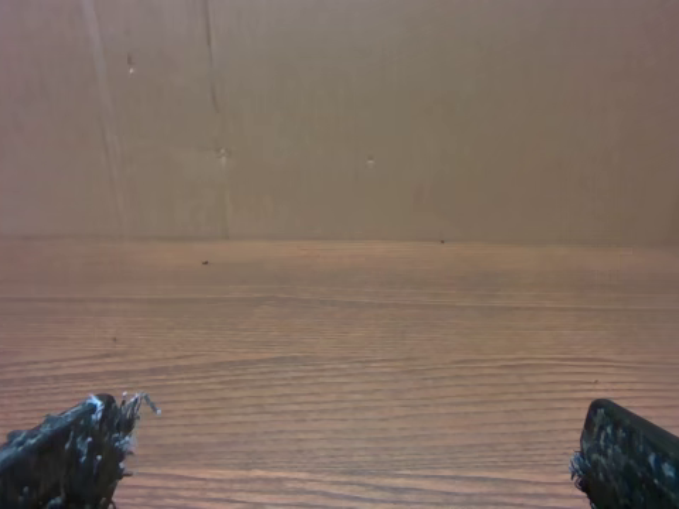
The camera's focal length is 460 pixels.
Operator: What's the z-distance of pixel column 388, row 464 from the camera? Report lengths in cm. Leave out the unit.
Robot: 30.5
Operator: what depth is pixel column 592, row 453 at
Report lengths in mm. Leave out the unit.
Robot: 90
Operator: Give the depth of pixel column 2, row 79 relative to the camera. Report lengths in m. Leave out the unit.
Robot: 0.576
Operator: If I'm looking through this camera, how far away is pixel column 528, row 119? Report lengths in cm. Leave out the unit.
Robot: 56.2
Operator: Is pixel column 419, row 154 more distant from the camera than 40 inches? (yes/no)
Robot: no
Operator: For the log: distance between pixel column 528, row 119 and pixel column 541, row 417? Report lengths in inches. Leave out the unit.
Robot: 14.9
